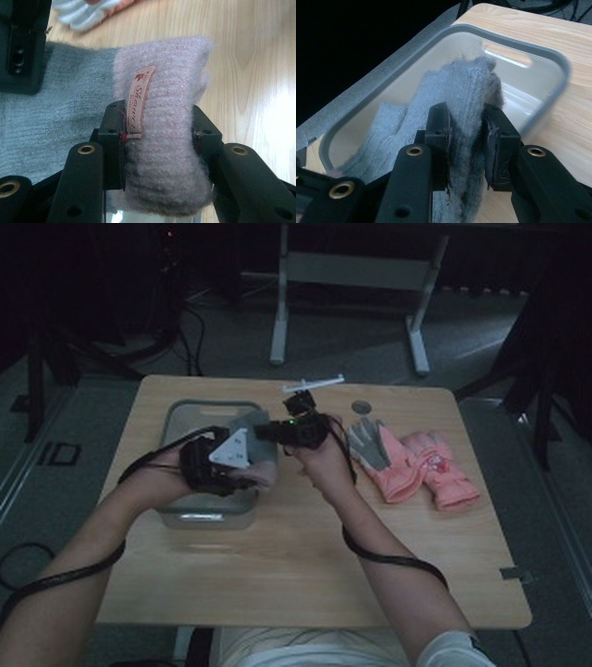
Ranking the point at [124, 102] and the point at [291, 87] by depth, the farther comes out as the point at [291, 87].
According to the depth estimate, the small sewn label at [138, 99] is 9 centimetres from the camera.
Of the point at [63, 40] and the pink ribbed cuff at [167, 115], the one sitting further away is the point at [63, 40].
